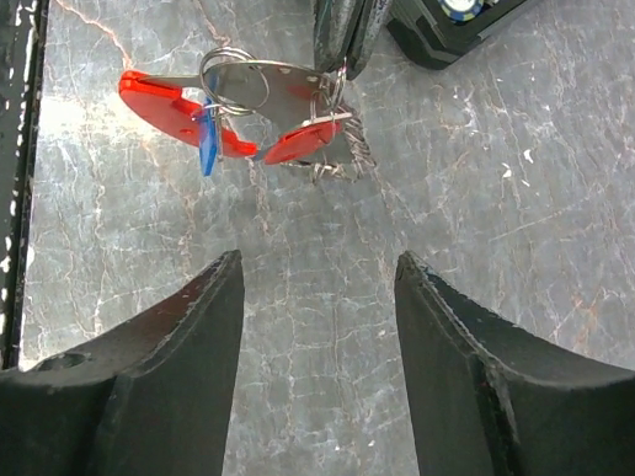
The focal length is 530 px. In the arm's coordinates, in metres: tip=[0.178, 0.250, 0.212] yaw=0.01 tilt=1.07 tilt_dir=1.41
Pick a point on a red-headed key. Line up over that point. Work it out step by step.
Red-headed key: at (155, 100)
Spot straight below the gripper: (228, 274)
Error right in the picture ≈ -0.046 m
Error up in the picture ≈ 0.056 m
Picture right, in the arm's axes = (cos(yaw), sin(yaw)) = (cos(0.01), sin(0.01)) = (1.000, 0.010)
Picture up, in the arm's axes = (-sin(yaw), cos(yaw)) = (-0.010, 1.000)
Move = error right × picture right + error up × picture up = -0.046 × (1.000, 0.010) + 0.056 × (-0.010, 1.000) = (-0.047, 0.056) m
New position = tip + move = (0.178, 0.250) + (-0.047, 0.056) = (0.131, 0.306) m
Length of the move = √((-0.047)² + 0.056²) = 0.073 m
Lined up to begin with (within 0.02 m)? 0.073 ≥ 0.02, so no
